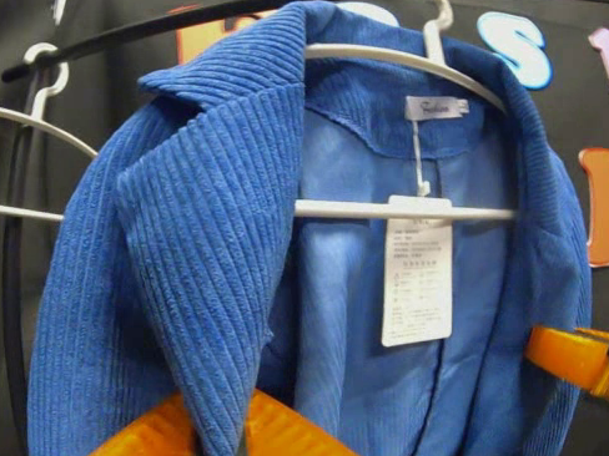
Checking the paper tag at pixel (x=417, y=285) against the surface at (x=130, y=415), the one with less depth is the surface at (x=130, y=415).
By my estimate, the jacket at pixel (x=174, y=248) is 11 cm from the camera.
Looking at the surface at (x=511, y=248) and the surface at (x=226, y=147), what sits nearer the lens is the surface at (x=226, y=147).
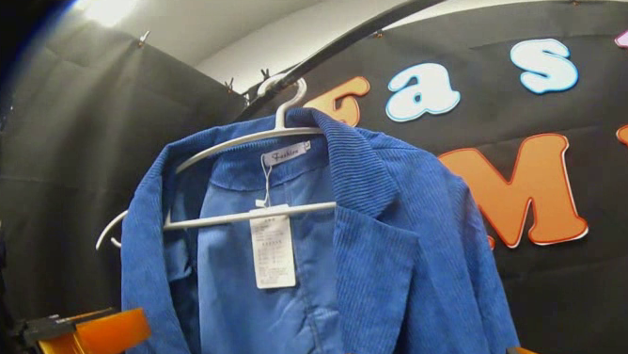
Checking the surface at (x=584, y=184) against the blue corduroy jacket at pixel (x=384, y=275), the one with less depth is the blue corduroy jacket at pixel (x=384, y=275).
By my estimate, the surface at (x=519, y=227) is 60 cm from the camera.
Looking at the surface at (x=474, y=60) and the surface at (x=543, y=128), what sits nearer the lens is the surface at (x=543, y=128).
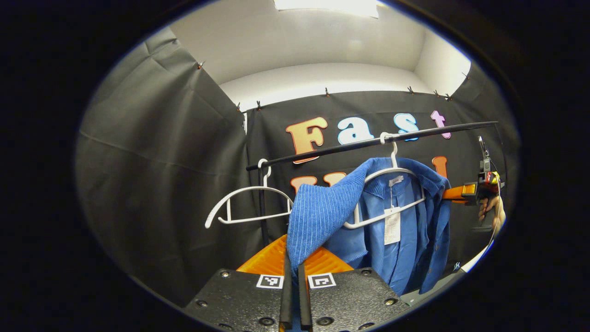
Checking the dark rail at pixel (x=368, y=142) against the surface at (x=234, y=180), the one with less depth is the dark rail at pixel (x=368, y=142).
By my estimate, the surface at (x=369, y=97) is 98 cm from the camera.
Looking at the surface at (x=352, y=75) and the surface at (x=389, y=250), what sits nearer the lens is the surface at (x=389, y=250).
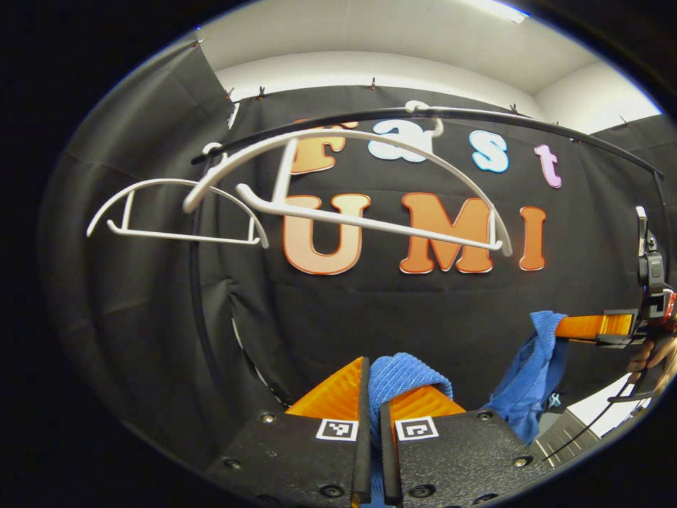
Checking the surface at (x=495, y=142) against the black rail at pixel (x=488, y=116), the one with less depth is the black rail at pixel (x=488, y=116).
By my estimate, the surface at (x=553, y=163) is 68 cm from the camera.
Looking at the surface at (x=314, y=406) and the surface at (x=496, y=135), what sits nearer the lens is the surface at (x=314, y=406).
